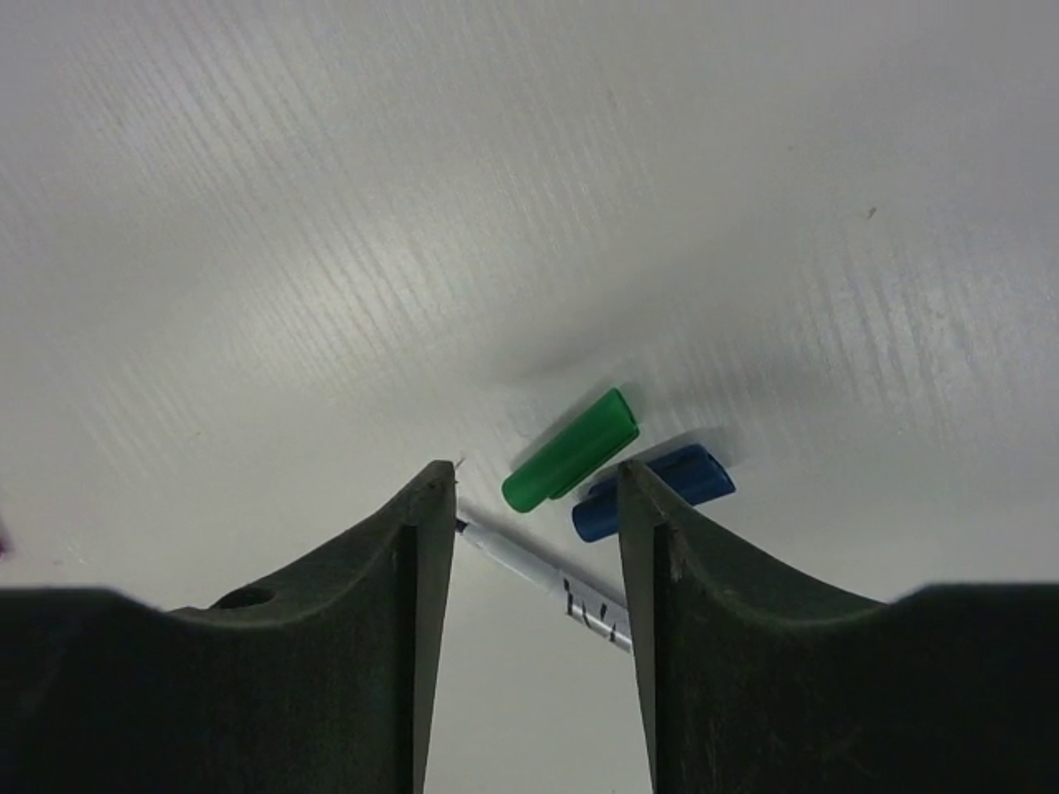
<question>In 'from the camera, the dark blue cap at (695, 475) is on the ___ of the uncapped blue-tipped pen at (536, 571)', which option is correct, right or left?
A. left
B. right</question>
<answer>B</answer>
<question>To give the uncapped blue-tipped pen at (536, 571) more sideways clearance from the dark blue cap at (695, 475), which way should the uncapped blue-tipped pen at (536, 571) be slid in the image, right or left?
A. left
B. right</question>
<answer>A</answer>
